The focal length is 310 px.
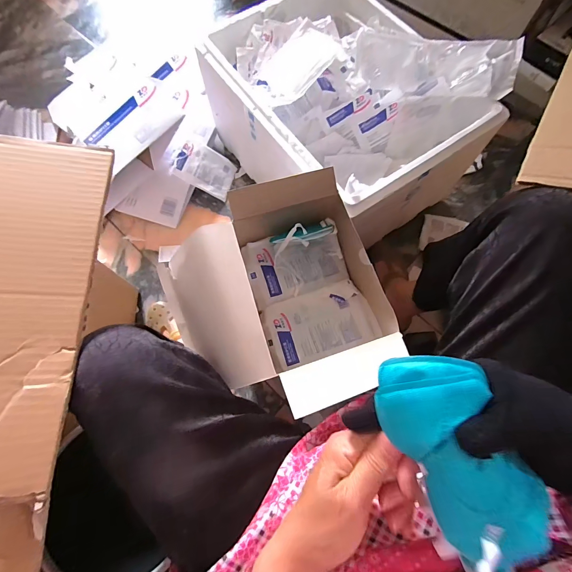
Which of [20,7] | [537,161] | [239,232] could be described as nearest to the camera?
[537,161]

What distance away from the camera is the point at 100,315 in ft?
2.118

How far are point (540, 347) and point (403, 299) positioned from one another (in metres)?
0.329

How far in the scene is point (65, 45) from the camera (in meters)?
1.160

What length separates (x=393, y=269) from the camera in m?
0.775

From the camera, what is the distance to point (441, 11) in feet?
3.107

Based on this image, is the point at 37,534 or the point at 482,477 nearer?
the point at 482,477

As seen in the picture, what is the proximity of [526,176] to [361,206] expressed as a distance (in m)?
0.259

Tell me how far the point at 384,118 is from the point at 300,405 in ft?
1.981

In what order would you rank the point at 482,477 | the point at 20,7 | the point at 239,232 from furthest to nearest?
1. the point at 20,7
2. the point at 239,232
3. the point at 482,477

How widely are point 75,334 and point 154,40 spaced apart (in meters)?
1.219

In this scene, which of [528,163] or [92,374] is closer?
[92,374]

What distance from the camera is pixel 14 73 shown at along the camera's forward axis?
1058 mm

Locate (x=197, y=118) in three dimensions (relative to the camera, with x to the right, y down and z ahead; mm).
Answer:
(-267, -501, 957)

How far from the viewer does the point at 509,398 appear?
0.193 metres

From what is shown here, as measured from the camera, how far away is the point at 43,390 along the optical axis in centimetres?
27.9

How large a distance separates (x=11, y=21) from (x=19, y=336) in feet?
5.156

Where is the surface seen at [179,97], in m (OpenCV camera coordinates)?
(-0.325, -0.577, 0.978)

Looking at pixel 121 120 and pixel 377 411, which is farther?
pixel 121 120

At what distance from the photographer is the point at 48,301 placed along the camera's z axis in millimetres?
305

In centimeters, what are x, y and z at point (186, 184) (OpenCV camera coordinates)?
(-28.2, -28.7, 90.1)

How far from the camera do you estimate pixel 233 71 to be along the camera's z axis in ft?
2.294

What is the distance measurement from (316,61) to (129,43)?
841 mm
